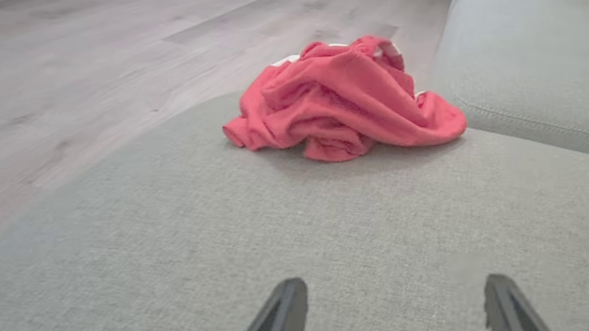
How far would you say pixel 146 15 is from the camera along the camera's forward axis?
2077 mm

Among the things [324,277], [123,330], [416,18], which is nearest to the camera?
[123,330]

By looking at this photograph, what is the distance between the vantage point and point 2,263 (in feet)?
0.903

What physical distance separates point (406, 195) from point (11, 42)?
1724 mm

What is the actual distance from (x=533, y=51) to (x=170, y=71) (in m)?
1.122

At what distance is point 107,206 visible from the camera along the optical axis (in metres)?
0.314

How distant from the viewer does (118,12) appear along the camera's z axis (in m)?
2.078

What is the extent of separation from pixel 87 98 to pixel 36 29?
2.085 feet

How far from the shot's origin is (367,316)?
0.708 feet

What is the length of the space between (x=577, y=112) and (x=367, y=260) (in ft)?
1.612

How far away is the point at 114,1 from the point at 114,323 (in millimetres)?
2217

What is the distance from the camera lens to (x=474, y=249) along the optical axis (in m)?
0.256

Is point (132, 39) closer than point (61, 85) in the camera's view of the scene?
No

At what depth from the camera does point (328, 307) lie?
22.3 cm

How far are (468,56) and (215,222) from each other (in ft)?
1.999

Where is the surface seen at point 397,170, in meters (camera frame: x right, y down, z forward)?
(0.078, 0.002, 0.342)

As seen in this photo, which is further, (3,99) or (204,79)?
(204,79)

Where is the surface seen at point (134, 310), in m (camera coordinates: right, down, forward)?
(-0.077, 0.071, 0.230)

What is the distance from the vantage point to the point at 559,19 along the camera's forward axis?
1018 mm

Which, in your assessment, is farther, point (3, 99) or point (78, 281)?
point (3, 99)

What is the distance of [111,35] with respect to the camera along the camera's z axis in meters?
1.829

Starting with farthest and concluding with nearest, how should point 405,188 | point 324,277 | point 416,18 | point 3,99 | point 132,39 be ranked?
point 416,18 > point 132,39 > point 3,99 > point 405,188 > point 324,277

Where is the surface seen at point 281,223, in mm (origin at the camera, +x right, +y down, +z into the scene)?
(-8, 36, 284)
